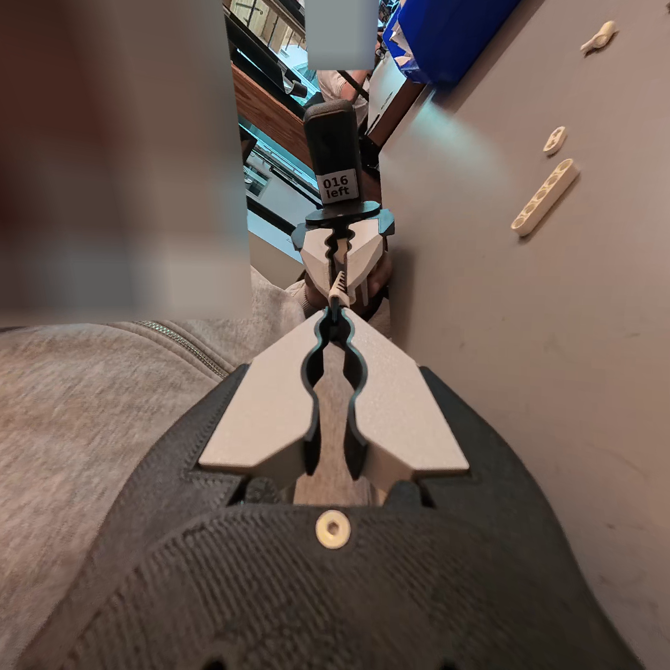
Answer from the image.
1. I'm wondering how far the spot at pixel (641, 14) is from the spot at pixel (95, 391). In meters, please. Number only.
0.37
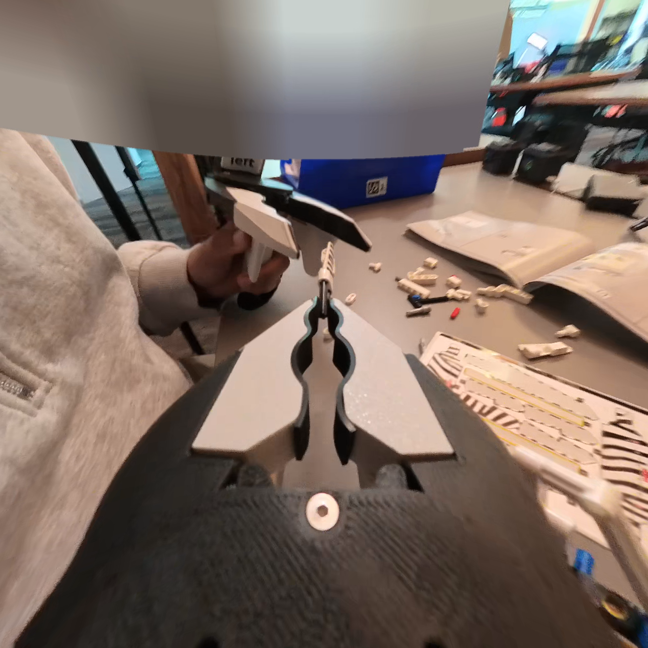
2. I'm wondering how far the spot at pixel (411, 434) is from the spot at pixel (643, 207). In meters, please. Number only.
0.62
